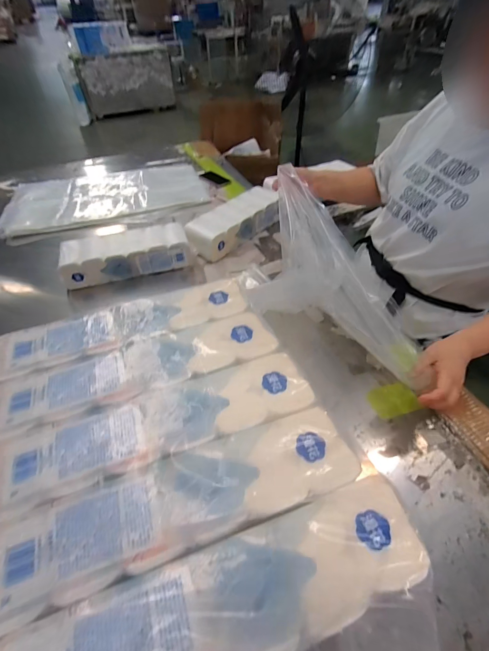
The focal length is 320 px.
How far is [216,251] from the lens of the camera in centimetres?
101.8

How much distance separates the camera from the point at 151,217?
118.4 cm

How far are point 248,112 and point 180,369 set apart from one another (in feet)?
5.773

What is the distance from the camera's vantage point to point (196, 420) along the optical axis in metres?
0.383

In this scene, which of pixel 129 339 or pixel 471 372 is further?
pixel 471 372

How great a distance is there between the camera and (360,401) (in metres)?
0.685

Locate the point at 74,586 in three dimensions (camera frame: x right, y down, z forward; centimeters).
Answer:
(-14.9, 22.9, 27.8)

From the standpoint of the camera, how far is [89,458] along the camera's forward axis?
35.5 cm

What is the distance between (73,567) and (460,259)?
0.783 metres

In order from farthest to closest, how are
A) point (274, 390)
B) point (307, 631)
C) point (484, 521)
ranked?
point (484, 521) → point (274, 390) → point (307, 631)

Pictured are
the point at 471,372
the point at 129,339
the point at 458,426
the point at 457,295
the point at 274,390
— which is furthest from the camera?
the point at 471,372

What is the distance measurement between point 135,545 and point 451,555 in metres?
0.492

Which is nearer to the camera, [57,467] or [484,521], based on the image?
[57,467]

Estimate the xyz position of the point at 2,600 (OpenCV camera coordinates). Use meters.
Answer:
(-0.207, 0.236, 0.271)

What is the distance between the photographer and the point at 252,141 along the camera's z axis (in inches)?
68.56

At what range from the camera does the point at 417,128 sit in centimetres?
72.7

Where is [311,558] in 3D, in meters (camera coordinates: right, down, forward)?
(0.061, 0.212, 0.288)

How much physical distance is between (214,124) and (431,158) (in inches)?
58.19

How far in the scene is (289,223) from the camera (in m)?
0.738

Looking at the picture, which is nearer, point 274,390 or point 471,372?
point 274,390

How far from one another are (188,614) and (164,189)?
4.560ft

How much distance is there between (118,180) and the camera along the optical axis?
147.1 centimetres

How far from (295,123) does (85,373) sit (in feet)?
7.926
